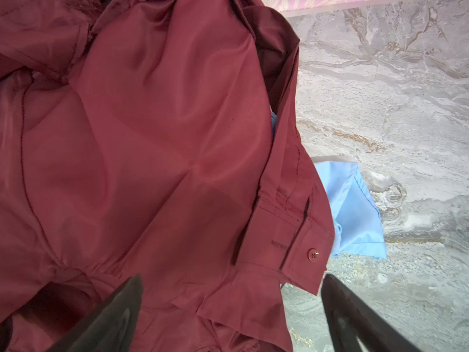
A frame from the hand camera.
Operator: If the wrist turned the camera toward the cloth located at (355, 214), would it be turning right or left?
(A) right
(B) left
Robot: A
Operator: If one arm comes in from the left edge of the photo and another from the right, which arm is nearer to the round button located at (312, 253), right or left?
(A) left
(B) right
Robot: B
